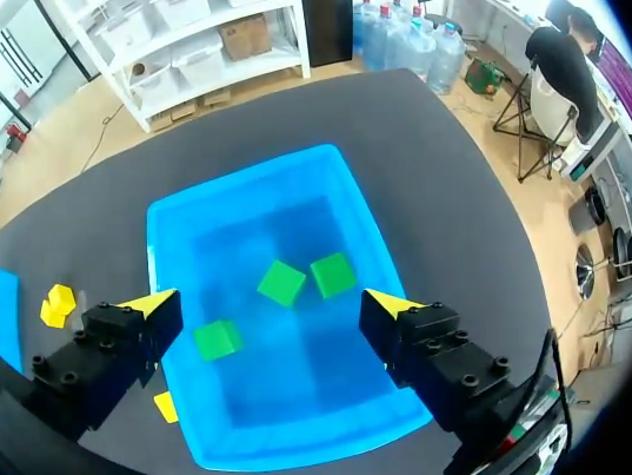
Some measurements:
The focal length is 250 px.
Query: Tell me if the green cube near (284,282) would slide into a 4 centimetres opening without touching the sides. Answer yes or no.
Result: Yes
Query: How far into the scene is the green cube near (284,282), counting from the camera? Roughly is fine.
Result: 19 centimetres
